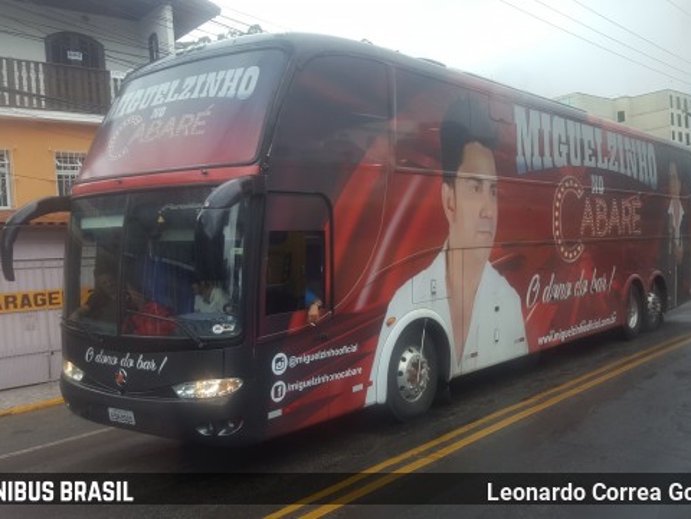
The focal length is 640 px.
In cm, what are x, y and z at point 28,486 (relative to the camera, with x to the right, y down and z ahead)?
(-279, 199, 580)

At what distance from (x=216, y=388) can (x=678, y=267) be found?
11358 mm

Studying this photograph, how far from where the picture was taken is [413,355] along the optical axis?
21.3 feet

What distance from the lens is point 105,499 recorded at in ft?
17.1

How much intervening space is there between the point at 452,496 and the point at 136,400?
2.51 m

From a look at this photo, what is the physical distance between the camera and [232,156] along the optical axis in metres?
5.03

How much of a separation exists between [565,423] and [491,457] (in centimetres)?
132

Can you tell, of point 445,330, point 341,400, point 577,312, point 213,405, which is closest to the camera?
point 213,405

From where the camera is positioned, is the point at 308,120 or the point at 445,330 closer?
the point at 308,120

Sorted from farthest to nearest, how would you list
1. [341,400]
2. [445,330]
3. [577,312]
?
[577,312] → [445,330] → [341,400]

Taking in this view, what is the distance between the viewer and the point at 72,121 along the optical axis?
48.4 ft

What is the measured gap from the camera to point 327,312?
5.53 meters

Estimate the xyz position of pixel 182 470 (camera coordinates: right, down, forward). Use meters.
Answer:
(-1.42, 1.83, 5.67)

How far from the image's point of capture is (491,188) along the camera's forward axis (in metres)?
7.58

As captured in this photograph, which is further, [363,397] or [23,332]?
[23,332]

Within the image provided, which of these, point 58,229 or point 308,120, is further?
point 58,229

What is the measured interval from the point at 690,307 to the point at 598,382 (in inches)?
367

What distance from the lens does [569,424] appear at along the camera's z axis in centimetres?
625

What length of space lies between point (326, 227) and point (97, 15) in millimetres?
13688

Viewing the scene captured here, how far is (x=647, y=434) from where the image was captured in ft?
19.2

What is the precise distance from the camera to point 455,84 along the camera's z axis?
721cm

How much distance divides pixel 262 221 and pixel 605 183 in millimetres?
7059

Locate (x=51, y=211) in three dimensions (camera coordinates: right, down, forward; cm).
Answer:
(-270, -44, 605)
